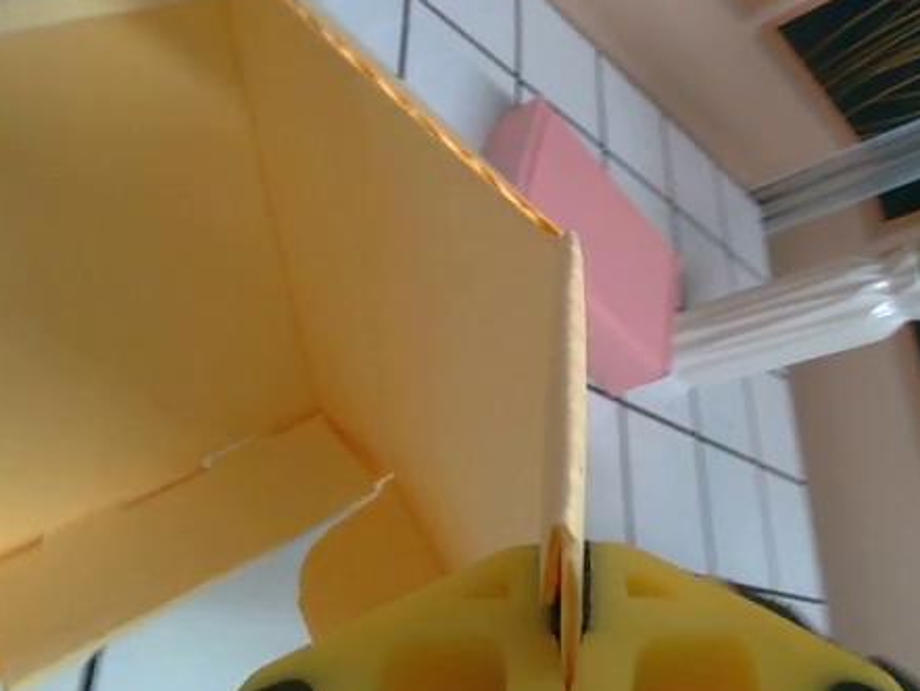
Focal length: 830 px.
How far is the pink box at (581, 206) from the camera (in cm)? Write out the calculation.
Real size ≈ 17.8 cm
Edges: (532, 103), (662, 376)
Size in the image = sqrt((662 - 532)^2 + (376 - 103)^2) = 302 px
Distance from the camera = focal length * real size / size in the image = 830 * 17.8 / 302 = 48.9 cm
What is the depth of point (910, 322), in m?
0.795
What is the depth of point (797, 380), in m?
0.803
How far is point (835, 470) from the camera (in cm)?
77.3
